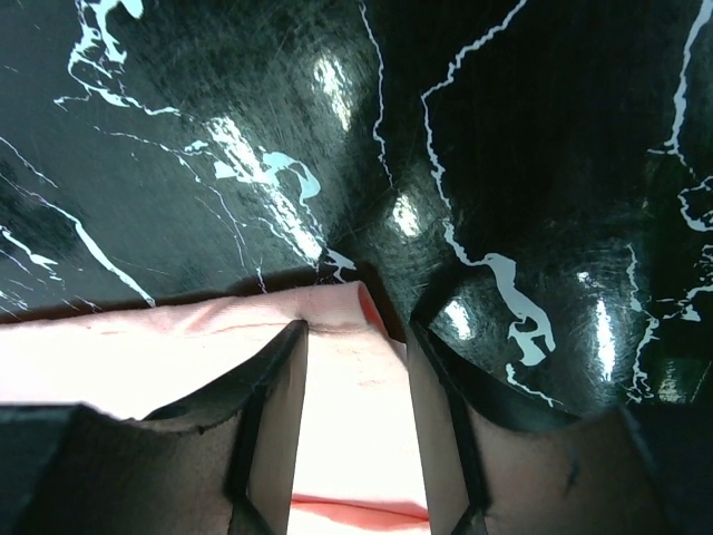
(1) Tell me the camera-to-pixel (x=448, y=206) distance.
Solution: 11.2 cm from the camera.
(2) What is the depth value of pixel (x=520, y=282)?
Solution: Approximately 12.4 cm.
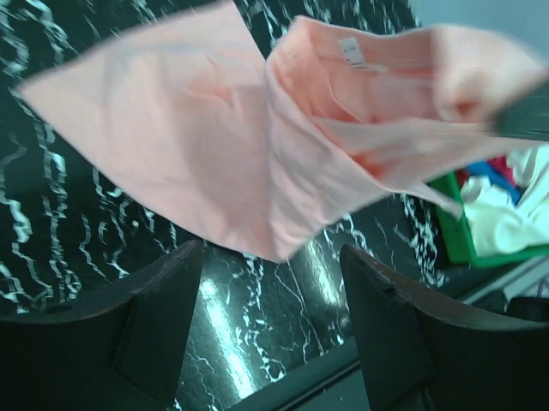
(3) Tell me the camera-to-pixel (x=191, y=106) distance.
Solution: 45.6 cm from the camera.
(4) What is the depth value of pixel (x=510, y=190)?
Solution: Approximately 56.0 cm.
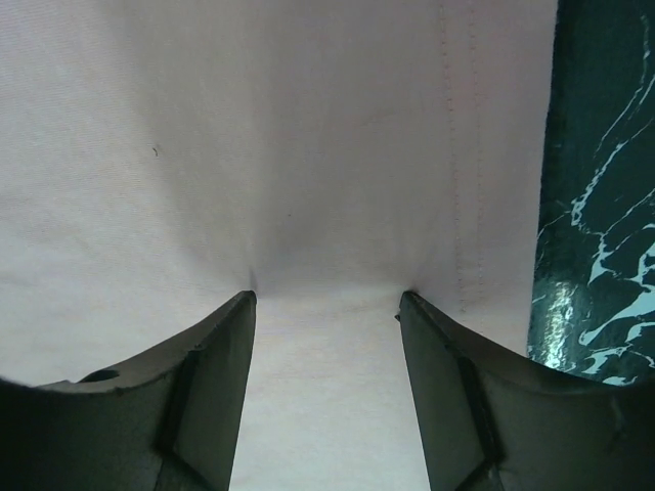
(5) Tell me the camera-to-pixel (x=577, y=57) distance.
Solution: 9.8 cm from the camera.
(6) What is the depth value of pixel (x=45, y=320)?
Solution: Approximately 18.1 cm.
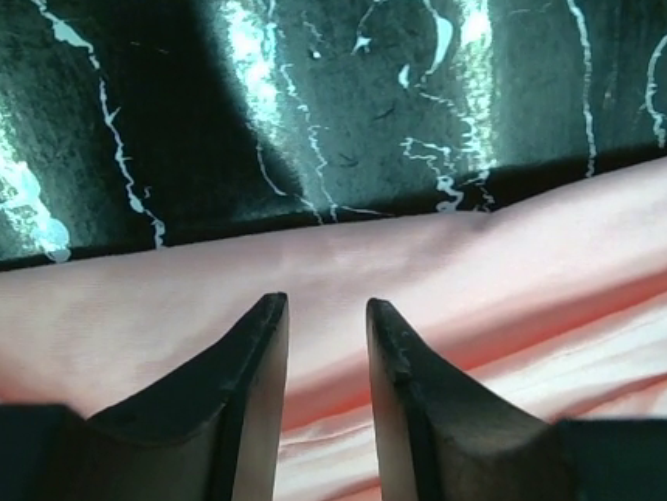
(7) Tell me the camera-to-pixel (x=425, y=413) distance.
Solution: 7.9 cm from the camera.
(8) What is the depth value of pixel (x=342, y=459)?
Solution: Approximately 22.0 cm.
